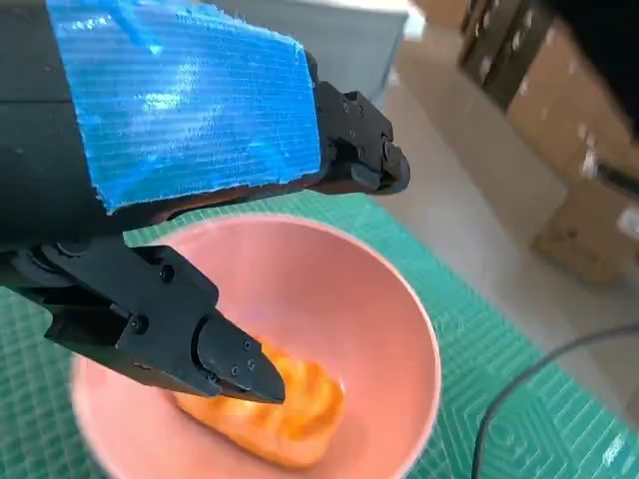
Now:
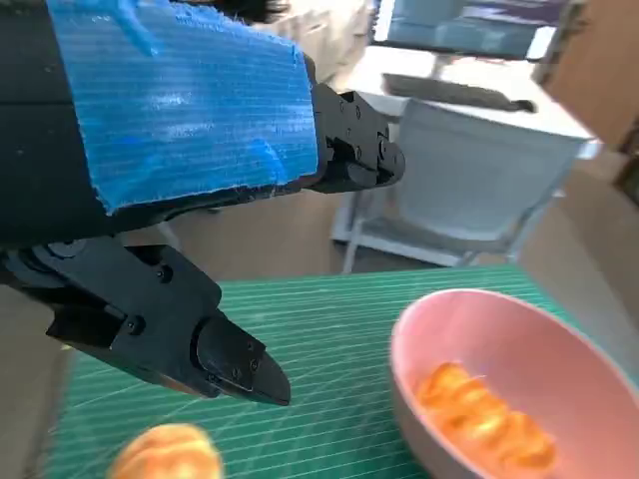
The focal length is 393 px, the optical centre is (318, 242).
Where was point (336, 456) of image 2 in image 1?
out of view
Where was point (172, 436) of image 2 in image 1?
out of view
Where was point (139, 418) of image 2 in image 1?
out of view
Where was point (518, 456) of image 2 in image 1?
[301, 423]
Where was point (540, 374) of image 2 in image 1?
[341, 301]
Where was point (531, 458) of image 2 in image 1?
[317, 419]
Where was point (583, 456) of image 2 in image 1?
[382, 390]
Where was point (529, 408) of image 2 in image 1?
[335, 343]
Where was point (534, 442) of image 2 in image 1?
[322, 397]
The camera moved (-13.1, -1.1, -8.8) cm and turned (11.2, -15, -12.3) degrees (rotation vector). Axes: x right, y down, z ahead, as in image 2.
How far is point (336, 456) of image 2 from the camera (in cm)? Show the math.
Match in image 1: out of view, so can't triangulate
Depth ≈ 31.8 cm
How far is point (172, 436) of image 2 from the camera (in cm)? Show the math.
Match in image 1: out of view, so can't triangulate
Depth ≈ 25.4 cm
